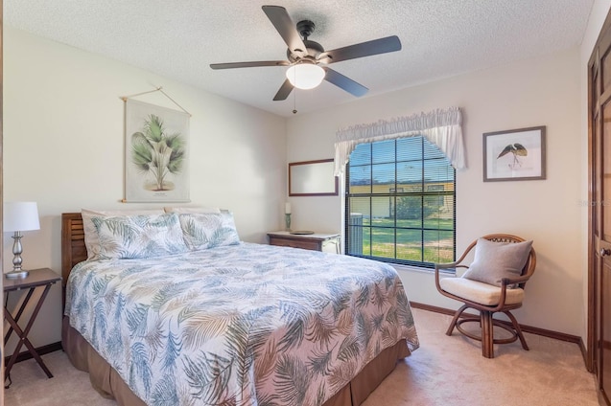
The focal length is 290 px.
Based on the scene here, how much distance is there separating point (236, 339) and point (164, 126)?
9.11 ft

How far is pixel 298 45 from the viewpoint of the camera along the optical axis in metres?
1.94

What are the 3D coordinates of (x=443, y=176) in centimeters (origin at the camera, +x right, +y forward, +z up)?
(160, 340, 31)

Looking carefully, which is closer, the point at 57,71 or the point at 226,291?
the point at 226,291

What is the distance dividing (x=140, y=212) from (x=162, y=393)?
2.01 meters

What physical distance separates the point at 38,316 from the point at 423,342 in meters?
3.28

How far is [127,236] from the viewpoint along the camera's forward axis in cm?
241

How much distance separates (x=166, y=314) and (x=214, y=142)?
8.97ft

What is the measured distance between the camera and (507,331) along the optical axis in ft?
9.28

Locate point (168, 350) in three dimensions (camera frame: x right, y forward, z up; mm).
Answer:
(-600, 1283, -648)

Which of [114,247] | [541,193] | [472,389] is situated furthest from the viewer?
[541,193]

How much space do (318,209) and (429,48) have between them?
2.46 meters

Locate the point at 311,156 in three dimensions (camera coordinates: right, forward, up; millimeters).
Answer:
(88, 4441, 704)

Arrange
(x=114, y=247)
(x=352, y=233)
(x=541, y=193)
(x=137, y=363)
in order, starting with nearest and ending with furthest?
(x=137, y=363), (x=114, y=247), (x=541, y=193), (x=352, y=233)

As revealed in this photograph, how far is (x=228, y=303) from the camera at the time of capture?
1377 millimetres

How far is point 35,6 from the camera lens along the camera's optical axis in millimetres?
2057

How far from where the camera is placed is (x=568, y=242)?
2.63 metres

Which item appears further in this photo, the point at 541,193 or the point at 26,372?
the point at 541,193

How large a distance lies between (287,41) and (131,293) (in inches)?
70.6

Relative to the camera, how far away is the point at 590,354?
2109 millimetres

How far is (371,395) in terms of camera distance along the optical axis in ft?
6.14

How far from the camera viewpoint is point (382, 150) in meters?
3.84

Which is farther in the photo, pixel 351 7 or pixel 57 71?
pixel 57 71
